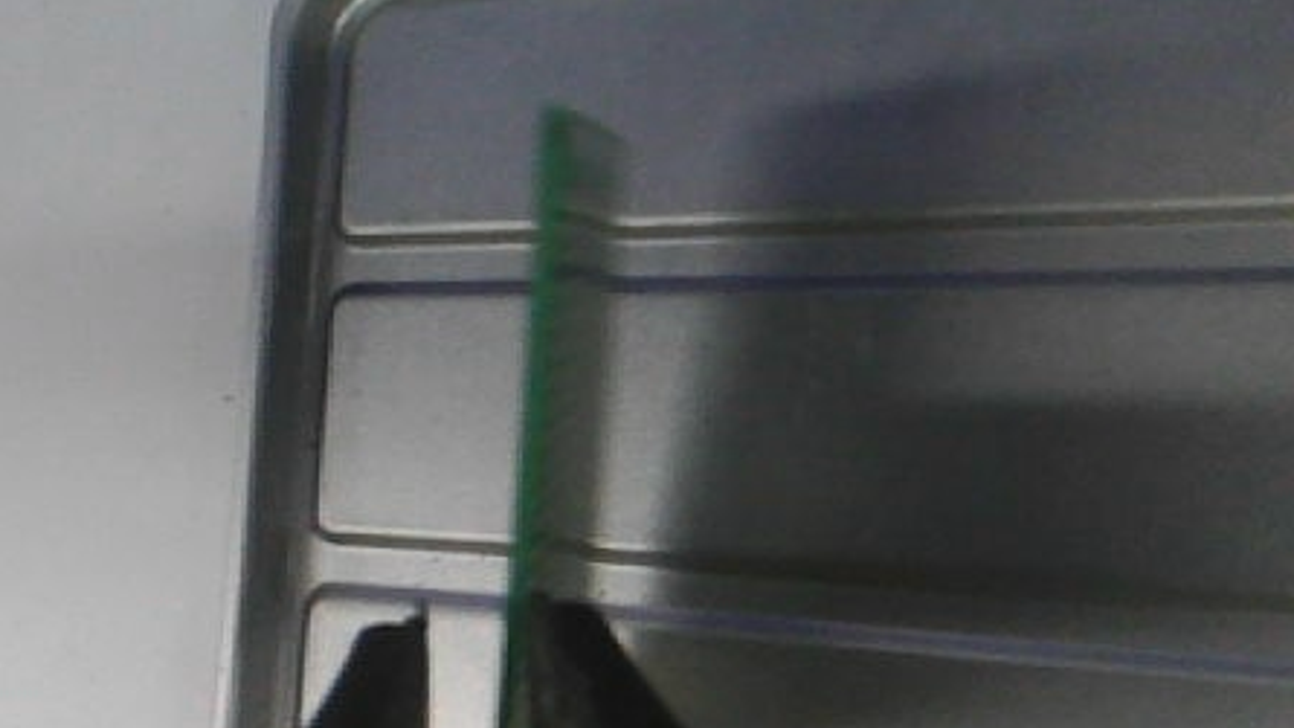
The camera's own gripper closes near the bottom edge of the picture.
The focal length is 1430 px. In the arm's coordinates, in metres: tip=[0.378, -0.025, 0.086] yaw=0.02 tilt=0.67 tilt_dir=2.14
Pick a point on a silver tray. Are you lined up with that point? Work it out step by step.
Silver tray: pixel (993, 546)
Going straight down, the gripper lands at: (715, 683)
Gap right in the picture ≈ 0.035 m
Gap up in the picture ≈ 0.016 m
Picture right, in the arm's axes = (cos(yaw), sin(yaw)) = (cos(0.02), sin(0.02)) = (1.000, 0.020)
Picture up, in the arm's axes = (-sin(yaw), cos(yaw)) = (-0.020, 1.000)
Move = gap right × picture right + gap up × picture up = 0.035 × (1.000, 0.020) + 0.016 × (-0.020, 1.000) = (0.035, 0.017) m
Goal = tip + move = (0.378, -0.025) + (0.035, 0.017) = (0.413, -0.008) m
Distance to move = √(0.035² + 0.017²) = 0.039 m
Lined up (within 0.02 m)? 0.039 ≥ 0.02, so no
